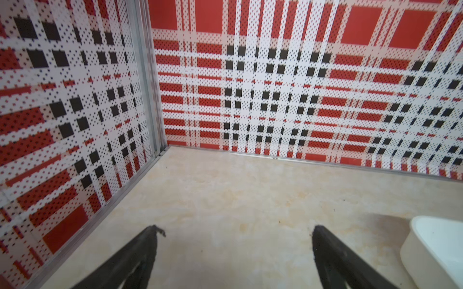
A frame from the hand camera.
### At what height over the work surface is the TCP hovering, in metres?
~0.176 m

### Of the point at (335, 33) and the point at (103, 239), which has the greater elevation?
The point at (335, 33)

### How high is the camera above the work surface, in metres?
~0.263 m

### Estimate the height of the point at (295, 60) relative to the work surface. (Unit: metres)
~0.263 m

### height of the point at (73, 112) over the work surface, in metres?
~0.179 m

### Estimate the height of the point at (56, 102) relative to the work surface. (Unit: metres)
~0.200 m

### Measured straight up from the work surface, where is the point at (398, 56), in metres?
~0.276 m

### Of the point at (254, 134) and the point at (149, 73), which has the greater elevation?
The point at (149, 73)

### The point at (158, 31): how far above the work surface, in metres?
~0.320 m

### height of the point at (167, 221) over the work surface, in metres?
~0.000 m

